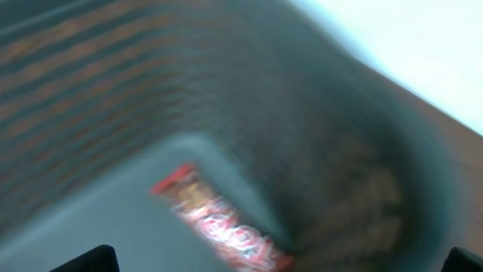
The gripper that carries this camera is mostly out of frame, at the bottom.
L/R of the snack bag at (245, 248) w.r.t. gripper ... Left
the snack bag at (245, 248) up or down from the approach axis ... Down
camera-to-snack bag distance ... 0.409 m
